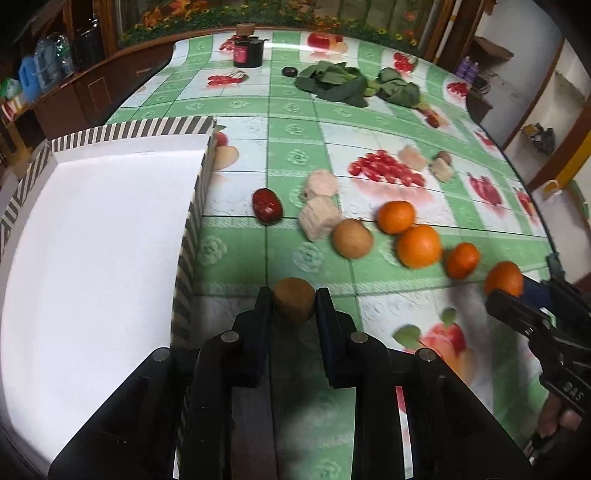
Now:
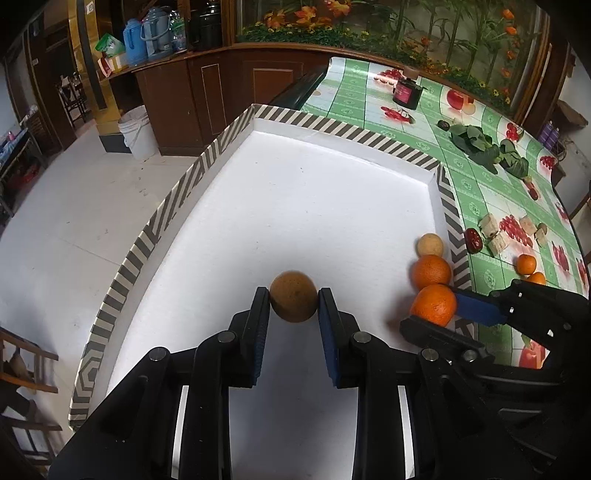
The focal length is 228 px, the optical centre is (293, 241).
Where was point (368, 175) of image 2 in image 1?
[132, 171]
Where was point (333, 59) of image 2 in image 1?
[177, 44]
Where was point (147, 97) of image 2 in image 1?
[47, 129]
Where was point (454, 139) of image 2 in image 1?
[299, 83]
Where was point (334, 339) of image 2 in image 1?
on the gripper
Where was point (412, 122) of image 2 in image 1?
[243, 81]
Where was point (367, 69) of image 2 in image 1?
[212, 42]
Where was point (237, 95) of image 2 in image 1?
hidden
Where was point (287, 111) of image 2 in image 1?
[67, 137]
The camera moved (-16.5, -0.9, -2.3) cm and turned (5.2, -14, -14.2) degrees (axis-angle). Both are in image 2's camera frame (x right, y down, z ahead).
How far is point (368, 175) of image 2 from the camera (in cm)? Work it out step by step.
Same point in image 1: (132, 171)
Lens distortion: too large to triangulate
Depth ≈ 22.4 cm
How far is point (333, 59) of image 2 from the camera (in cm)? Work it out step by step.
Same point in image 1: (177, 44)
Lens distortion: too large to triangulate
Depth ≈ 43.4 cm
